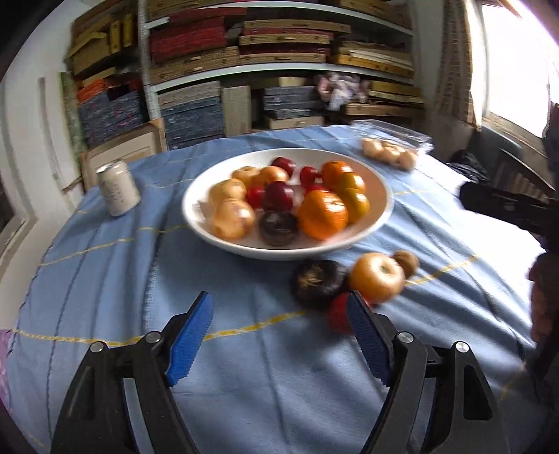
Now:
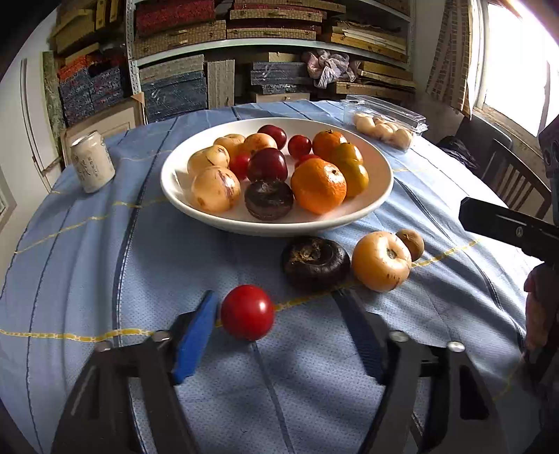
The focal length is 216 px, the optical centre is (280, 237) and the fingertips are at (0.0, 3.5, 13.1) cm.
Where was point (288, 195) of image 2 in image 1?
[294, 224]
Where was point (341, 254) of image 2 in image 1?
[341, 274]
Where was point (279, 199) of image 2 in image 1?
[286, 228]
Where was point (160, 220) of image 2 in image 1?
[183, 245]
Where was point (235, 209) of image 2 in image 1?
[249, 236]
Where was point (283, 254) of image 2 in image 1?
[291, 276]
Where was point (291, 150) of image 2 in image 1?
[302, 179]
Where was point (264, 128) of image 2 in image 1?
[276, 160]
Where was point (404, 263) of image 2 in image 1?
[397, 278]
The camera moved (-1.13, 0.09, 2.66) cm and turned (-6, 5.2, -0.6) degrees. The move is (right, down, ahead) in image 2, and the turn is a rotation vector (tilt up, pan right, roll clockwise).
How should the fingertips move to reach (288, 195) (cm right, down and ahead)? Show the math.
Same point in image 1: (294, 224)
Lens distortion: small
Corrected for the turn = (294, 224) rotated by (6, -5.2, 0.6) degrees = (275, 201)
Disparity in x = 275 − 288 = -13 px
Pixels from centre = 275 − 280 = -5 px
Depth = (focal length × move right − pixels from centre × move ahead) / disparity = (216 × (-1.13) − (-5) × 2.66) / (-13) = (-244.08 − (-13.3)) / (-13) = -230.78 / (-13) = 17.8 cm
Right of the camera ≈ 0.6 cm
Down from the camera ≈ -3.6 cm
From the fingertips = (right, down, depth) − fingertips = (0.6, -3.6, 17.8) − (0.0, 3.5, 13.1) = (0.6, -7.1, 4.7) cm
Between the fingers? no
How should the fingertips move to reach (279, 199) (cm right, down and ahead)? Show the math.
Same point in image 1: (286, 228)
Lens distortion: small
Corrected for the turn = (286, 228) rotated by (6, -5.2, 0.6) degrees = (267, 205)
Disparity in x = 267 − 279 = -12 px
Pixels from centre = 267 − 280 = -13 px
Depth = (focal length × move right − pixels from centre × move ahead) / disparity = (216 × (-1.13) − (-13) × 2.66) / (-12) = (-244.08 − (-34.58)) / (-12) = -209.5 / (-12) = 17.5 cm
Right of the camera = (x − centre x) × depth / focal length = (279 − 280) × 17.5 / 216 = -0.1 cm
Down from the camera = (y − centre y) × depth / focal length = (199 − 237) × 17.5 / 216 = -3.1 cm
From the fingertips = (right, down, depth) − fingertips = (-0.1, -3.1, 17.5) − (0.0, 3.5, 13.1) = (-0.1, -6.6, 4.4) cm
Between the fingers? no
